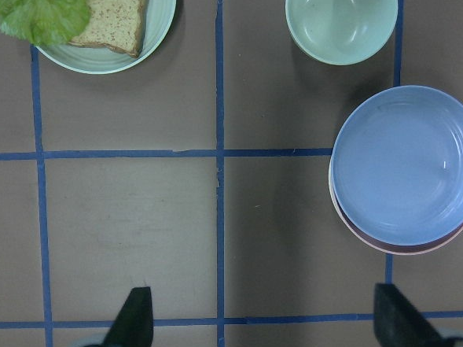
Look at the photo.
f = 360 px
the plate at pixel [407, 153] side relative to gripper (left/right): right
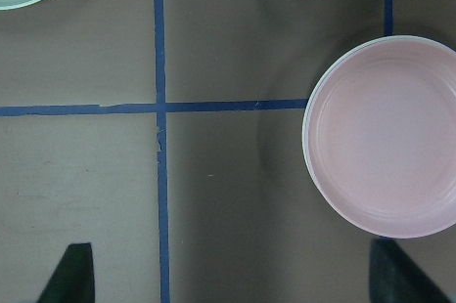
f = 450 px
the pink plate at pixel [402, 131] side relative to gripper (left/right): right
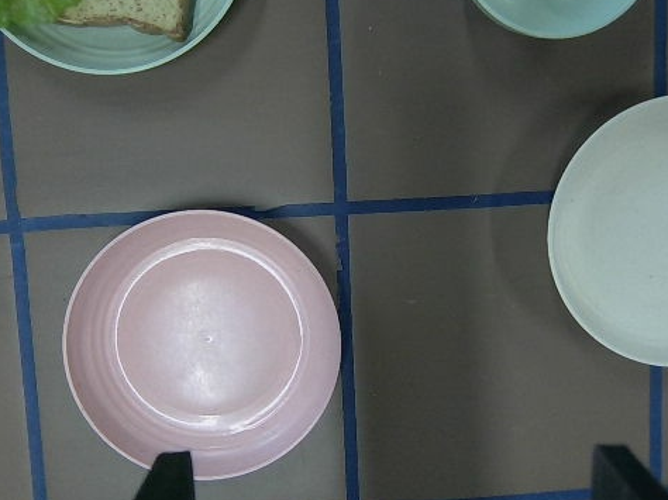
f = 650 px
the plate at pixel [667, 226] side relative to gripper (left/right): right
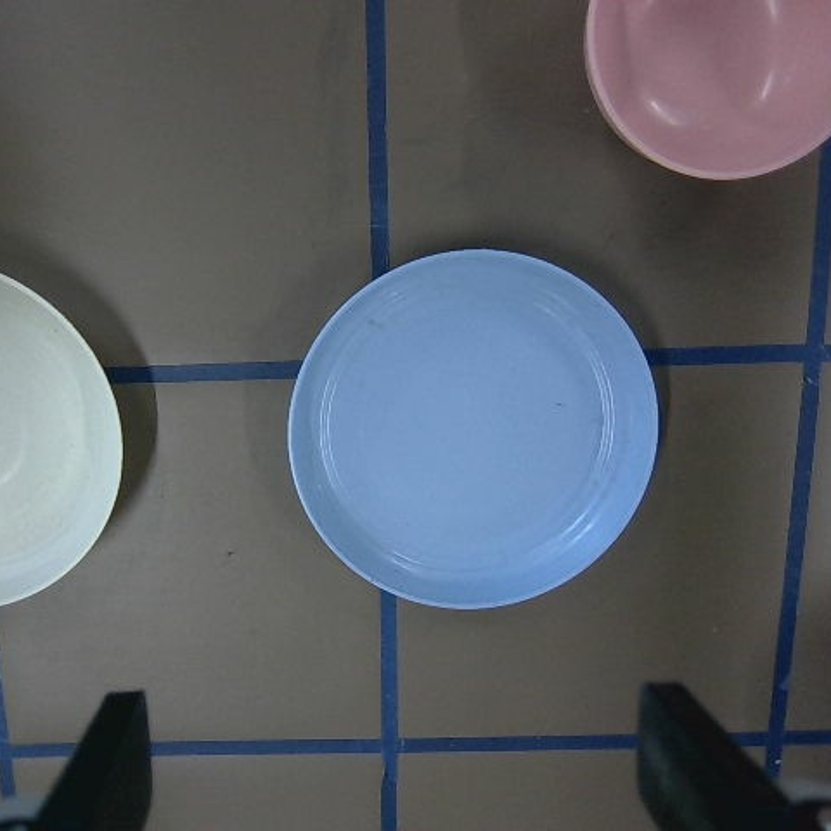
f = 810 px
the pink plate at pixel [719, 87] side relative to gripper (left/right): right
